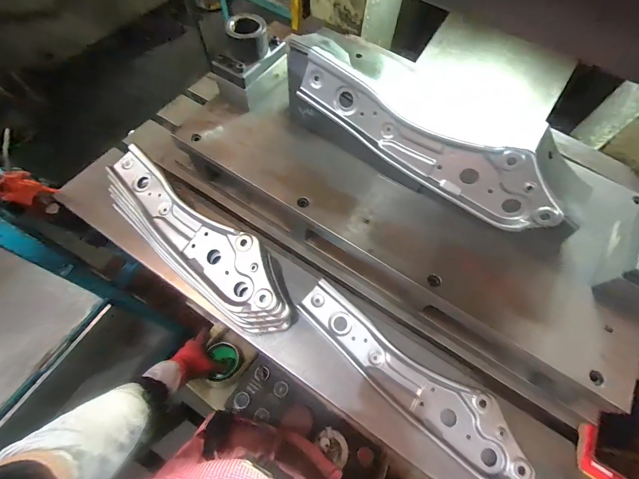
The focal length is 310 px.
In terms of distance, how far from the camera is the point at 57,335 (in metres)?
0.791

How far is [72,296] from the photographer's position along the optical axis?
2.731 ft

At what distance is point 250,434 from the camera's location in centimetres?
48.5

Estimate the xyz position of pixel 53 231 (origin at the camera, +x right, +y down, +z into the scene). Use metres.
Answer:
(-0.566, -0.017, 0.652)

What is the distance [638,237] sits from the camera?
449 mm

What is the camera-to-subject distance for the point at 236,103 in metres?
0.641

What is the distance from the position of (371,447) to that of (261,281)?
39.5cm

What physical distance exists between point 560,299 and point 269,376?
54.0cm

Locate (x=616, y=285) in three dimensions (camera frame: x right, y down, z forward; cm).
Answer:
(44.0, 6.9, 45.6)

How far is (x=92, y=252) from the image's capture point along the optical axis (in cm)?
75.2

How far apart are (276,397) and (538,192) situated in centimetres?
58.7

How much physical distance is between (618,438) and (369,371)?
1.449 ft

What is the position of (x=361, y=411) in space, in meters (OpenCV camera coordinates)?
(0.069, 0.285, 0.507)

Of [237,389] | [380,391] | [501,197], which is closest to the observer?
[501,197]

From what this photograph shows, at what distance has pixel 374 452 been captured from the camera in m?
0.581

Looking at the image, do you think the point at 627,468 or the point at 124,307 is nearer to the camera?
the point at 627,468

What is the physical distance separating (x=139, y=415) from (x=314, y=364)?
0.271 m

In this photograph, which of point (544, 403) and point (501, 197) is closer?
point (501, 197)

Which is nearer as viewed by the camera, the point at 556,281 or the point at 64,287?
the point at 556,281

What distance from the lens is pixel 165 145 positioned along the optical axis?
2.350ft

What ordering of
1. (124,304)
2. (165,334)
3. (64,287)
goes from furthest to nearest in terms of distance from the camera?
(165,334)
(124,304)
(64,287)

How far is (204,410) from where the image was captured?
1.938ft

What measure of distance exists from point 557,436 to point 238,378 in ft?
1.879
